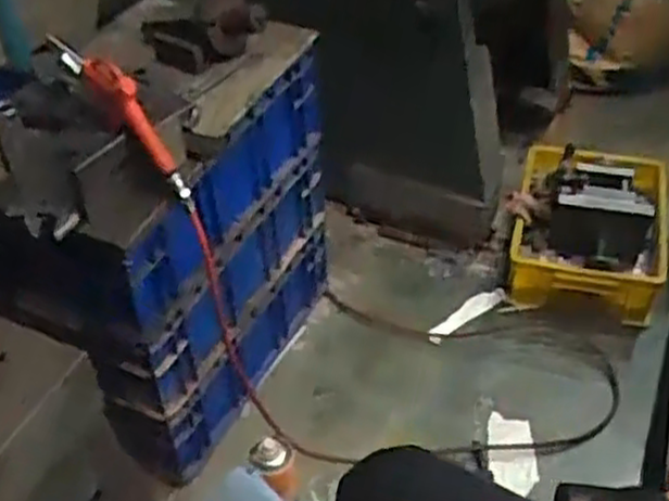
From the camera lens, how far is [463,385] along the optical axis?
146.7 cm

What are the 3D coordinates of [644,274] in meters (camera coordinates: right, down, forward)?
(0.537, 0.042, 1.448)

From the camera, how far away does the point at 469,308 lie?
151.3 centimetres

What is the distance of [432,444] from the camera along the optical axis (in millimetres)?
1403

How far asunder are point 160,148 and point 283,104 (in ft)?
1.16

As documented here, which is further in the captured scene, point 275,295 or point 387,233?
point 387,233

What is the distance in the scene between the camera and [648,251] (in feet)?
4.77

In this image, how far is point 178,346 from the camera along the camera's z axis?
3.672 feet

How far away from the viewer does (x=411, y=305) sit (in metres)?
1.56

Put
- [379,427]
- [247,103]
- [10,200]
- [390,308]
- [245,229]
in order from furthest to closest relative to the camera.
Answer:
[390,308]
[379,427]
[245,229]
[247,103]
[10,200]

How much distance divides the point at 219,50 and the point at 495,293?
674 mm

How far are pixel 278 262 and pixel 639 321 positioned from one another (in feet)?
2.09

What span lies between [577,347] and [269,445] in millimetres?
617

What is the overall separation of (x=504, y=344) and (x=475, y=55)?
0.53 metres

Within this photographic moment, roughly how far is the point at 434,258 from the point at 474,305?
0.15 m

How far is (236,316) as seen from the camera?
1322 millimetres

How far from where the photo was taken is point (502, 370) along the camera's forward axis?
4.813 ft

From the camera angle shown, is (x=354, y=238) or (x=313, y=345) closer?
(x=313, y=345)

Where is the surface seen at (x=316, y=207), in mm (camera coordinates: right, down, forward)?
(-30, -73, 1419)

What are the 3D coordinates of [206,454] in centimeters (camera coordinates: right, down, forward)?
(-19.7, 31.6, 129.7)

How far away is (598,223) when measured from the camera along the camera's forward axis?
144.3 centimetres

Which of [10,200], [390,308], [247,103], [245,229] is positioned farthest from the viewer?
[390,308]

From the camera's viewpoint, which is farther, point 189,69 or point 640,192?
point 640,192
